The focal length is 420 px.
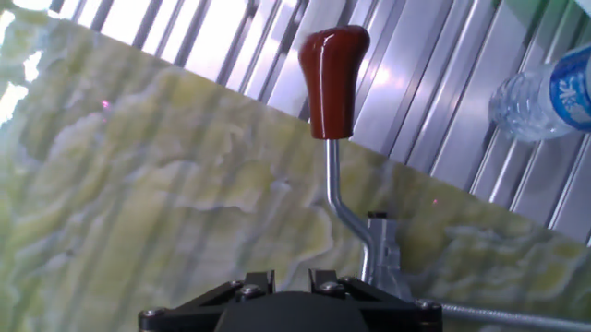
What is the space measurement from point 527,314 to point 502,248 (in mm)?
61

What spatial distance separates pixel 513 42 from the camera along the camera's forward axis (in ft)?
1.237

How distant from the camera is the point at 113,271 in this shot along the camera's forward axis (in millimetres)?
363

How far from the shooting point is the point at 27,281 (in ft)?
1.185

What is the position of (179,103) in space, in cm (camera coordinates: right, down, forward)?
(-10.4, -5.1, 36.7)

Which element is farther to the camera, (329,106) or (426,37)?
(426,37)

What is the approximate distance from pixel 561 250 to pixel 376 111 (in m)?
0.207

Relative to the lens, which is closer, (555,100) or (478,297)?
(555,100)

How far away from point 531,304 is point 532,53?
22.5 centimetres

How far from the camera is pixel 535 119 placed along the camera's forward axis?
31.1cm

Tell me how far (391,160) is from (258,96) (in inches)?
5.19

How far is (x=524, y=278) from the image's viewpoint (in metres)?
0.372

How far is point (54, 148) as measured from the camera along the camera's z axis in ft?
1.195

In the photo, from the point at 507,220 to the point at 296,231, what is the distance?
187mm

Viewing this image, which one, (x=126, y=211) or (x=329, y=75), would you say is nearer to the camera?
(x=329, y=75)

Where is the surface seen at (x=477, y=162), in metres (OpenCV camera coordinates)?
(0.161, 0.001, 0.374)

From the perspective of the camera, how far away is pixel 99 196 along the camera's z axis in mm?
364

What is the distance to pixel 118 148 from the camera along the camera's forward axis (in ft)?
1.198

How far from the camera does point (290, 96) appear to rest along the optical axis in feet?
1.218

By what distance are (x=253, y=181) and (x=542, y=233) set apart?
26.1cm

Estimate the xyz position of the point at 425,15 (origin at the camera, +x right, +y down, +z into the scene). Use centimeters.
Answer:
(11.4, -13.2, 37.6)
